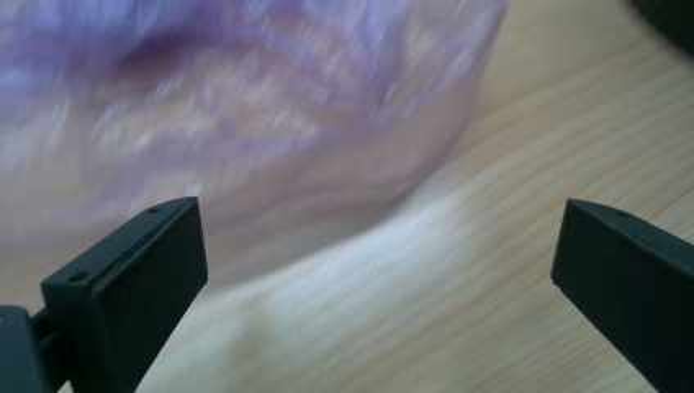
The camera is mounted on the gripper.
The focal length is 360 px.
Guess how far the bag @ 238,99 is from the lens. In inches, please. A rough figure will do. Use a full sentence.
The depth of the bag @ 238,99 is 7 in.
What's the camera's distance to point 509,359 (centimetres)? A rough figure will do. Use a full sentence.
Point 509,359 is at a depth of 12 cm.
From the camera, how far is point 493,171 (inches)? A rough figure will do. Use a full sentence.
The estimated depth of point 493,171 from the camera is 6 in.
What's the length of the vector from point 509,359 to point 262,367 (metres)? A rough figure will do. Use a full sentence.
The segment joining point 509,359 and point 262,367 has a length of 0.08 m.
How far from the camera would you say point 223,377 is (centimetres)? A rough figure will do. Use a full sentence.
In camera coordinates, point 223,377 has a depth of 11 cm.
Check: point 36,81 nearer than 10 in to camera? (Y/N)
Y
